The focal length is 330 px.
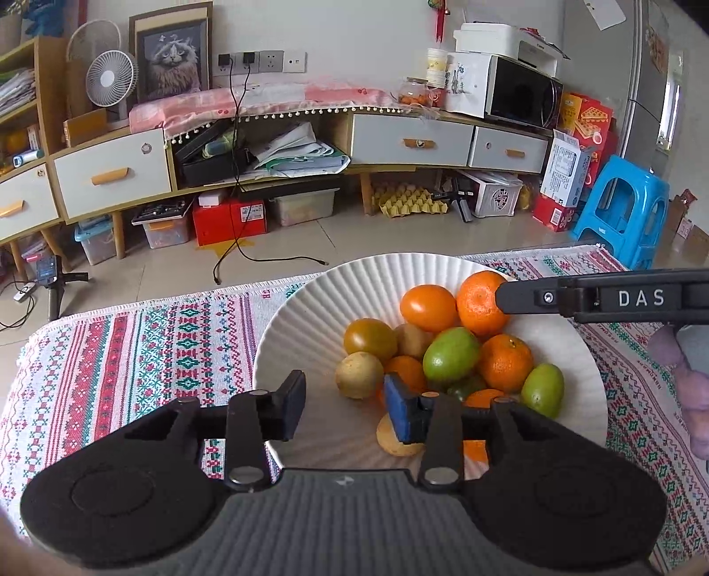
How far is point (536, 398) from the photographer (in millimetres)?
151

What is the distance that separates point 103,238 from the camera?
839mm

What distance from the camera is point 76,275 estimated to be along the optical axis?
2.398ft

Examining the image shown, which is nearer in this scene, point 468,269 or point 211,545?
point 211,545

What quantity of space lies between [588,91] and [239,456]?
1942mm

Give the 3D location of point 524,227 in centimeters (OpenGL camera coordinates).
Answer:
(76.2, 32.3, -122.5)

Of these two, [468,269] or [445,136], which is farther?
[445,136]

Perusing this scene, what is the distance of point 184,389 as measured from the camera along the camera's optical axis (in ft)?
0.64

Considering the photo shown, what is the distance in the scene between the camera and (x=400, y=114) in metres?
0.90

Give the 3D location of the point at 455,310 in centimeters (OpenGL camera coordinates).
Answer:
(7.3, -0.5, -20.9)

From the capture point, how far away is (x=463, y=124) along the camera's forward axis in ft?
3.23

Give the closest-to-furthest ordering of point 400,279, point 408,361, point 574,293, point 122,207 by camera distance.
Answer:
point 574,293 → point 408,361 → point 400,279 → point 122,207

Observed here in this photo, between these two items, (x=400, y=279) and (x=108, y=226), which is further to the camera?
(x=108, y=226)

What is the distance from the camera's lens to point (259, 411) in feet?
0.32

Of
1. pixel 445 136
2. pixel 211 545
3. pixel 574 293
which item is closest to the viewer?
pixel 211 545

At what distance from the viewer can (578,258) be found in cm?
36.5

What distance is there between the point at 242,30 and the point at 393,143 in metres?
0.67

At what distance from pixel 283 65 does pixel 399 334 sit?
114.4 centimetres

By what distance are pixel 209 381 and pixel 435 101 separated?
1.31m

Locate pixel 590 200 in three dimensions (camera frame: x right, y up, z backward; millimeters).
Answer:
(1089, 456, -1113)

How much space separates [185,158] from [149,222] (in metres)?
0.23

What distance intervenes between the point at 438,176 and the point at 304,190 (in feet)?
2.02

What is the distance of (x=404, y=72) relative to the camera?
1.04 metres
